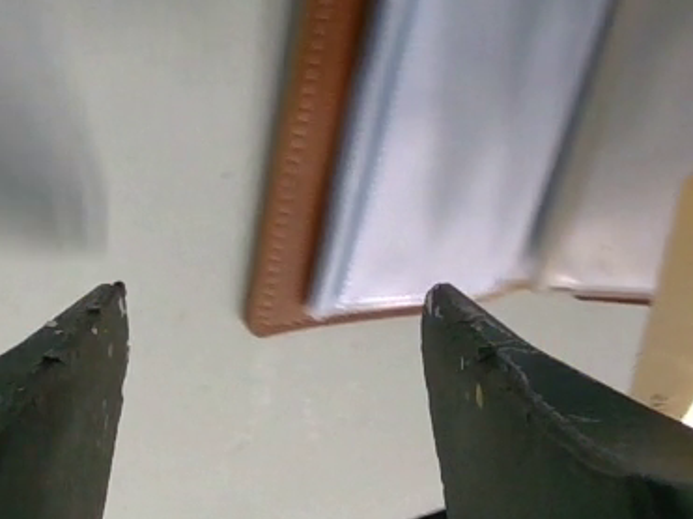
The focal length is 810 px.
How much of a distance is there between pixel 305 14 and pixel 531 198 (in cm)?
8.2

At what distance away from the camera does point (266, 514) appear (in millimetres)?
220

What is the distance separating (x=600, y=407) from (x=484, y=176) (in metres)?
0.10

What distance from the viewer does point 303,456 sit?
21.7 cm

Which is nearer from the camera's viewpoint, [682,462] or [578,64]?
[682,462]

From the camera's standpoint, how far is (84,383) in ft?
0.38

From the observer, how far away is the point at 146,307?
0.17 meters

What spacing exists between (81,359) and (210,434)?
0.09 meters

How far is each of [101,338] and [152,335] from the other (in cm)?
4.6

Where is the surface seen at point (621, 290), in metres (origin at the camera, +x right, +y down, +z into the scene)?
(0.074, 0.008, 0.225)

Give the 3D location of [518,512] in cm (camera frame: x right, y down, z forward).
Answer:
(1.9, 2.8, 9.4)

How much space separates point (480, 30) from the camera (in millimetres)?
170

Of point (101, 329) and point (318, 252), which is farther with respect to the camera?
point (318, 252)

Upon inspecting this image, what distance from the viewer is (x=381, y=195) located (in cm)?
17.7

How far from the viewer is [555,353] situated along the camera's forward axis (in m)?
0.26

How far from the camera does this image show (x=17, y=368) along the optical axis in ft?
0.33

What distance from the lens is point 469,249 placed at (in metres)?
0.20

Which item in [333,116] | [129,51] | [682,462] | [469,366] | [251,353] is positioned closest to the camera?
[682,462]

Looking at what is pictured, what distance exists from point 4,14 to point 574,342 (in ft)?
0.65

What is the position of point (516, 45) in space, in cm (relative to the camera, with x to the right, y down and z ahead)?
(3.7, -4.7, 17.7)

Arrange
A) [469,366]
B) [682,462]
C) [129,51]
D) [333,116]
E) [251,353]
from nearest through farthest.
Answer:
[682,462] → [469,366] → [129,51] → [333,116] → [251,353]

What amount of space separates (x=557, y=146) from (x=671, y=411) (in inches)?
2.59

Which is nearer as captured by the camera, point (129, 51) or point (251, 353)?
point (129, 51)
